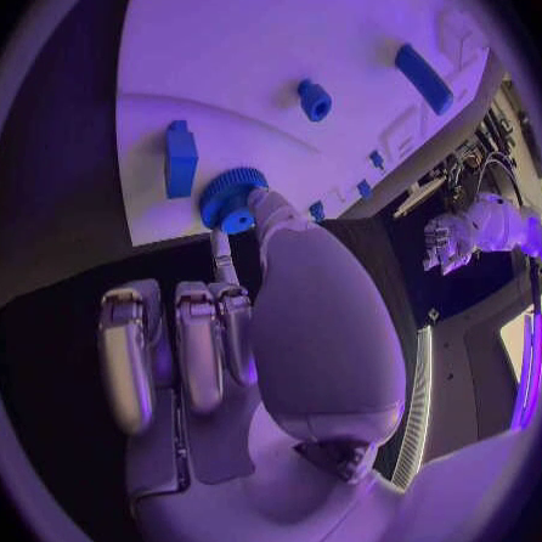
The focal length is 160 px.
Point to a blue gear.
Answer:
[233, 199]

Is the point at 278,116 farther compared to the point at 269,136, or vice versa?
the point at 269,136

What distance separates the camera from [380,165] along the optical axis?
16.4 centimetres

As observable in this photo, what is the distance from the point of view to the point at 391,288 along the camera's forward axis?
4.202 feet

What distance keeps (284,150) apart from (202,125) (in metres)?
0.064

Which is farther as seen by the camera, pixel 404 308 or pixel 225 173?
pixel 404 308

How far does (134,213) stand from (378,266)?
1530 millimetres

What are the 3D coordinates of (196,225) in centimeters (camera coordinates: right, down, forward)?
(-6.9, -3.4, 13.9)

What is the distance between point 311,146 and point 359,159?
0.098 metres

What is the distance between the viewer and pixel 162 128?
5.6 centimetres

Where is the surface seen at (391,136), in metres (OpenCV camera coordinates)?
(0.139, -0.120, 0.131)

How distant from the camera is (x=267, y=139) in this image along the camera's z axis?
3.65 inches

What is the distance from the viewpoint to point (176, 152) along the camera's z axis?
2.05 inches

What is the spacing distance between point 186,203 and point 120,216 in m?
0.052

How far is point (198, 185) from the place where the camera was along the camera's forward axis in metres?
0.100

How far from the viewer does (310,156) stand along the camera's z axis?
0.127 metres

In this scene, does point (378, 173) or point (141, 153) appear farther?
point (378, 173)

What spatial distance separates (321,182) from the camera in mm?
180
